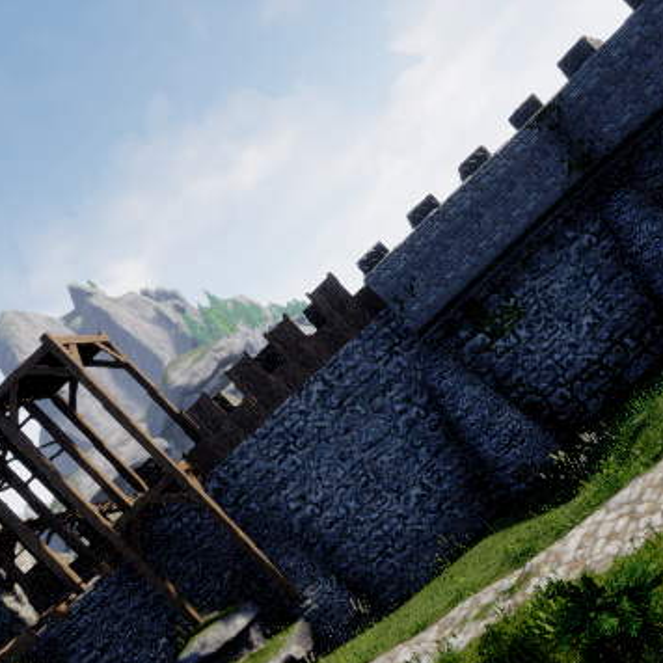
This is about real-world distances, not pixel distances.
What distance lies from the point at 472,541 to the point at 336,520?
15.5 feet

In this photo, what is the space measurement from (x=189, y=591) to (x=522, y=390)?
13.3m

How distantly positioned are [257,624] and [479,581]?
8798 millimetres

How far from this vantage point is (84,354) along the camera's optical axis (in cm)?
2310

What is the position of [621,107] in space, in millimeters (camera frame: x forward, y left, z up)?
(18174, -9076, 6956)

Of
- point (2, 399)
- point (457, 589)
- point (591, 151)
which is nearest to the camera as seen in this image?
point (457, 589)

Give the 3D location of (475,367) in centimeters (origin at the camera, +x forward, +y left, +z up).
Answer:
(2031, -508, -129)

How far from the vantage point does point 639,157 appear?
1895cm

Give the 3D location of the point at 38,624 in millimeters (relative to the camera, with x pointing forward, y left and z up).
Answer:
(19886, 9467, -9613)

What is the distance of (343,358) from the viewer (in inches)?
813

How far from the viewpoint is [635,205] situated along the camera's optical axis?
62.3 ft

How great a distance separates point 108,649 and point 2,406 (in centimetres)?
884

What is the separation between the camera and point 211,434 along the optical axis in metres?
20.9

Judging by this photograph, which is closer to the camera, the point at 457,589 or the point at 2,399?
the point at 457,589

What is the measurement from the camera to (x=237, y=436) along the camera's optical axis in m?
20.9

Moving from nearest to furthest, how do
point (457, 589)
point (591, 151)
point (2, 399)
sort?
1. point (457, 589)
2. point (591, 151)
3. point (2, 399)

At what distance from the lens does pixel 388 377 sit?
2053 centimetres

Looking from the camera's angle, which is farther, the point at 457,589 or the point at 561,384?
the point at 561,384

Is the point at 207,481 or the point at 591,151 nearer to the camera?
the point at 591,151

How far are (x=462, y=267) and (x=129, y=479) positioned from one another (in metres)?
15.2

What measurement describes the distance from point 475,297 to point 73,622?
680 inches

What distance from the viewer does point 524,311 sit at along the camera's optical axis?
2018cm

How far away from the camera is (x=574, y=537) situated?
33.2ft
